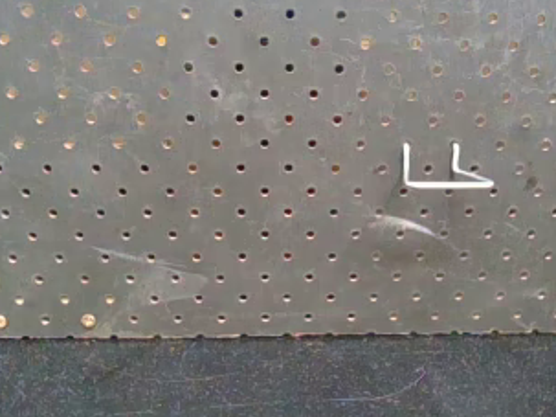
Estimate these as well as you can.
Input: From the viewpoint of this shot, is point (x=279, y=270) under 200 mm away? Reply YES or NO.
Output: NO
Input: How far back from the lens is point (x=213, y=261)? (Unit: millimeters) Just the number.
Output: 343
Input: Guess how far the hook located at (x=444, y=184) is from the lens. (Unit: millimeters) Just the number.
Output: 302
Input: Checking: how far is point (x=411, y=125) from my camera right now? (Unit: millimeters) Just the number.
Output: 324
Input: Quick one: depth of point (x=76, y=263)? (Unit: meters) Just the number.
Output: 0.341
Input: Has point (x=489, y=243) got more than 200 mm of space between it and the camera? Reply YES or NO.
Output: YES
